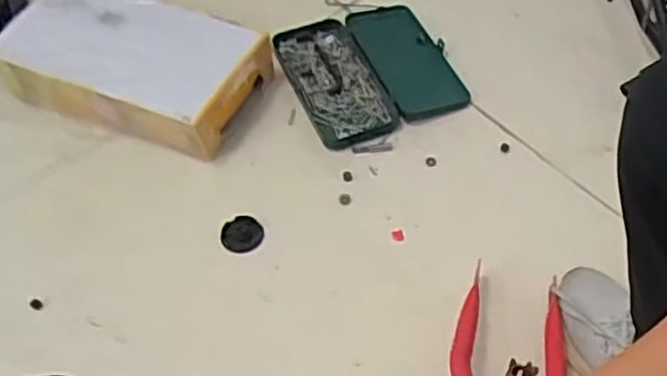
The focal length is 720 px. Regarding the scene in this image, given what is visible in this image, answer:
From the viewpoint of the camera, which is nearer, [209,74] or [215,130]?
[215,130]

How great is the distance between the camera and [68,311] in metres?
0.938

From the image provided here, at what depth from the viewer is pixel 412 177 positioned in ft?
3.390

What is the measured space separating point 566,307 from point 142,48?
707 mm

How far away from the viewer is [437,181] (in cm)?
102.8

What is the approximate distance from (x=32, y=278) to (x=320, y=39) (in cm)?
54.4

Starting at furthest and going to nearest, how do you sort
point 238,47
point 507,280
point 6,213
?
point 238,47 > point 6,213 > point 507,280

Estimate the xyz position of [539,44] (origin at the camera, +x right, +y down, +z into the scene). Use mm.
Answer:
(422, -292, 1456)

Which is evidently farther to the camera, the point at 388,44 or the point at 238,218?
the point at 388,44

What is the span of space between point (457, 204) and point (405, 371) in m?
0.259

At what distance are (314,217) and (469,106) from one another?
1.000ft

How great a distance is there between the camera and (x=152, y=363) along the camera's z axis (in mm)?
896

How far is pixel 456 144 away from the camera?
3.481 ft

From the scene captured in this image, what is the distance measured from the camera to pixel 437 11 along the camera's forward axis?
4.526 feet

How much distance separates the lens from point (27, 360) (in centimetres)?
91.1

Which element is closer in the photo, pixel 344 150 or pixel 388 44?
pixel 344 150

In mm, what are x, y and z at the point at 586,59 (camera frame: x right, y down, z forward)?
(534, -271, 1488)

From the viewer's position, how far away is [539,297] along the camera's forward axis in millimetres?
893

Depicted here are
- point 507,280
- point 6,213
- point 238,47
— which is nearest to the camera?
point 507,280

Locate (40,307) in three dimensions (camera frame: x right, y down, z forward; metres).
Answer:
(-0.354, 0.150, 0.939)

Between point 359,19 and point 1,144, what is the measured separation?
55.8 centimetres

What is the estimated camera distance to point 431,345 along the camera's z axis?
2.881 feet

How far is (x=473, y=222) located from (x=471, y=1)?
1.896ft
